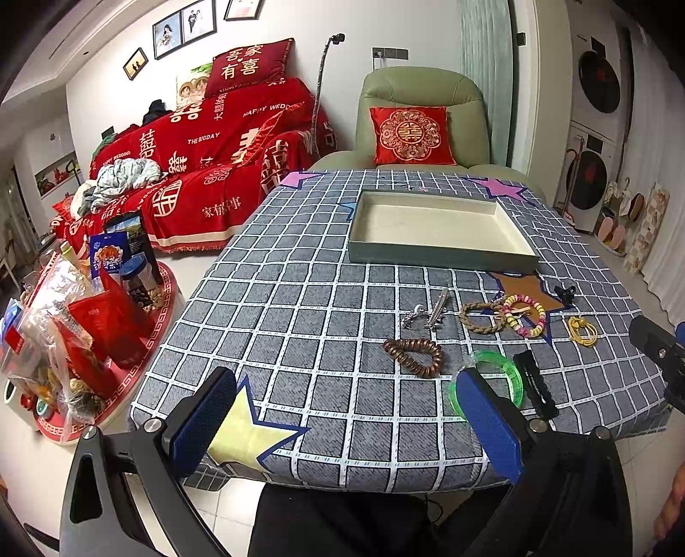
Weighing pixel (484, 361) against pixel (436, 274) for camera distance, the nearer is pixel (484, 361).
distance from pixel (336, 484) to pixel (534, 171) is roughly 162.9 cm
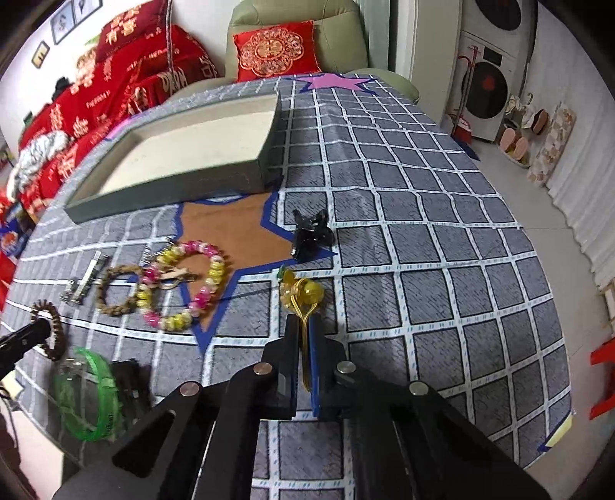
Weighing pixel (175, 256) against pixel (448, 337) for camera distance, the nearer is pixel (448, 337).
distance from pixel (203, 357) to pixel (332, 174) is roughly 18.2 cm
